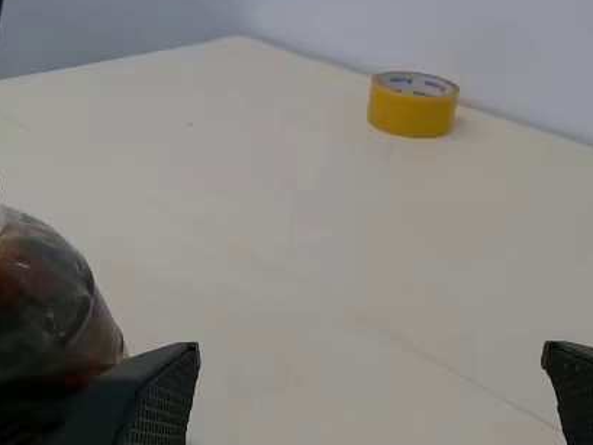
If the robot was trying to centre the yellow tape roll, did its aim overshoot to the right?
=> no
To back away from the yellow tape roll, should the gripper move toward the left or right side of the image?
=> left
